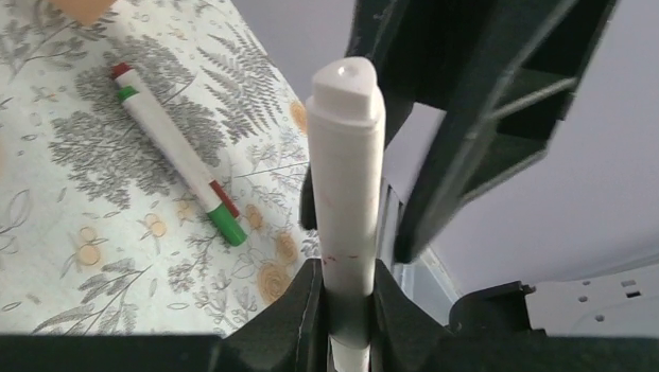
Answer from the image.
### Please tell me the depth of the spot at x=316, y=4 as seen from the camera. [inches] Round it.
21

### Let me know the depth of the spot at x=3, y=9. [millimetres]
255

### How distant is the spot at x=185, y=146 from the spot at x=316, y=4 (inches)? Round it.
12

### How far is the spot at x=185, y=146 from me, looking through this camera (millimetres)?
304

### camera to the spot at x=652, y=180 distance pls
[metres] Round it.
0.57

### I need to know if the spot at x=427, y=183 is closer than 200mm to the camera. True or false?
true

